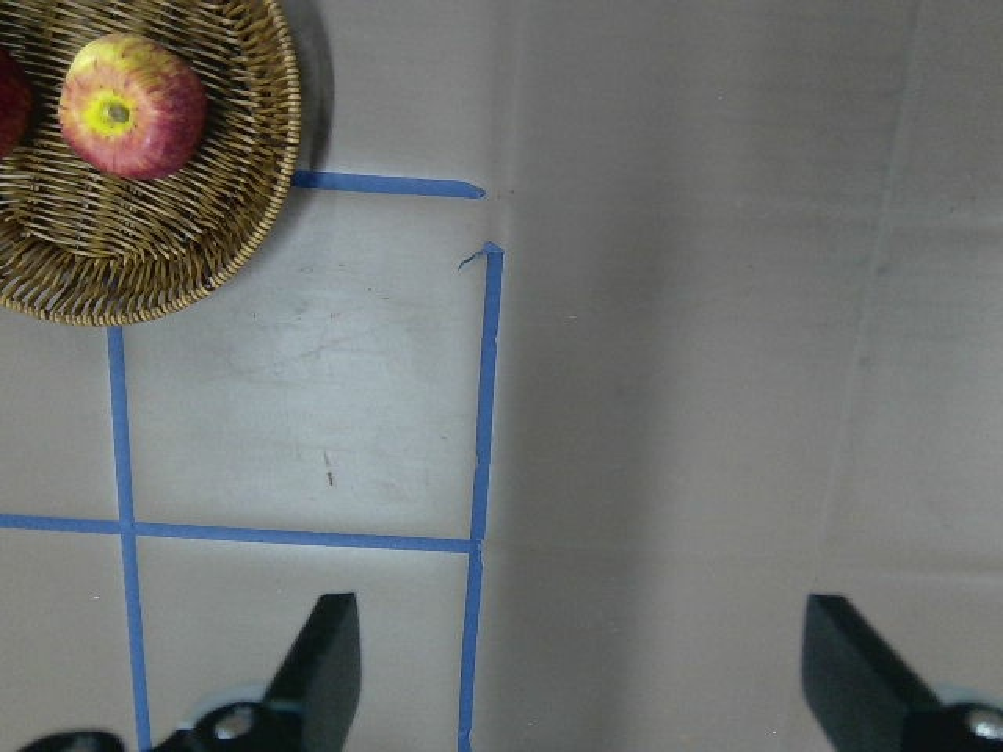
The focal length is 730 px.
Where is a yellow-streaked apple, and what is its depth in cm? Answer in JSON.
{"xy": [133, 102], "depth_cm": 36.6}
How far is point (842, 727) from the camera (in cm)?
11.9
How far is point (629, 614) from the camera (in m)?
0.520
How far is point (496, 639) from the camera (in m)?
0.522
